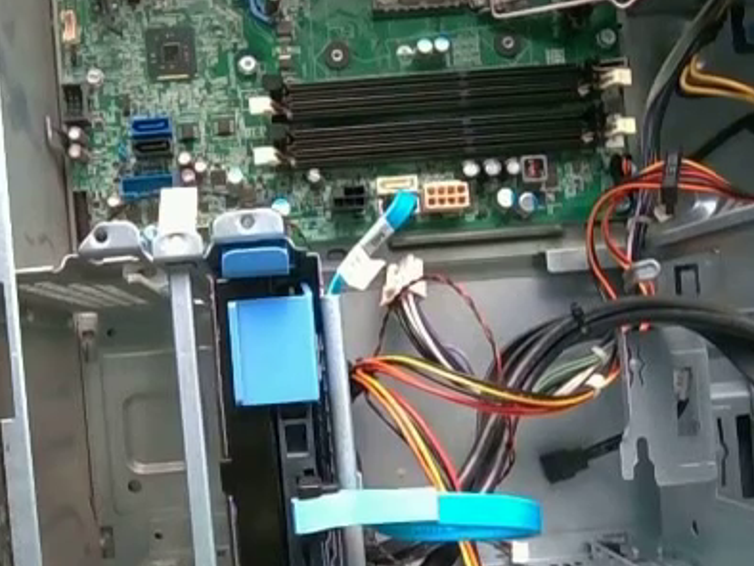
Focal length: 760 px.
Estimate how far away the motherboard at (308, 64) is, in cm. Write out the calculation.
Physical size: about 23.7 cm
Edges: (62, 64), (613, 64)
Apparent size = 613 - 62 = 551 px
Depth = focal length * physical size / apparent size = 760 * 23.7 / 551 = 32.7 cm
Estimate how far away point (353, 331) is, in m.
0.339
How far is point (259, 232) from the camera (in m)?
0.186
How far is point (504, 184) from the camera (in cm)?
32.9
